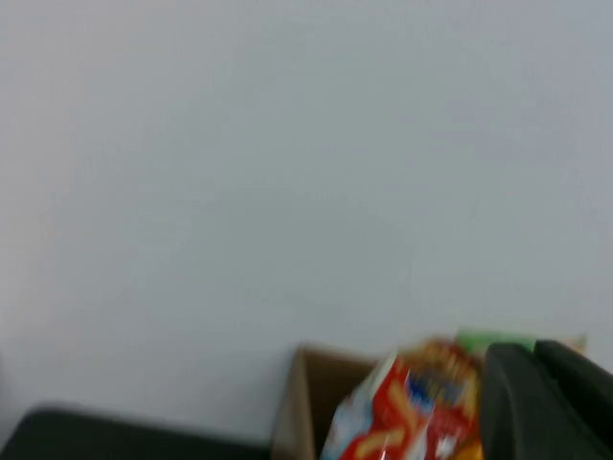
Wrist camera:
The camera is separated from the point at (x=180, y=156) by 50.1 centimetres.
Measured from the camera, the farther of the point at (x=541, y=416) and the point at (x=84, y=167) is the point at (x=84, y=167).
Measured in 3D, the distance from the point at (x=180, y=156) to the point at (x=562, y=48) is 32.9 centimetres.
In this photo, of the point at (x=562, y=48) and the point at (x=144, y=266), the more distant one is the point at (x=144, y=266).
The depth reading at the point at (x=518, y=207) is 53.4 centimetres.
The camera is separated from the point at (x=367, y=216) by 53.2 centimetres.
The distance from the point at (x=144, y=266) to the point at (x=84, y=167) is 10.7 centimetres.
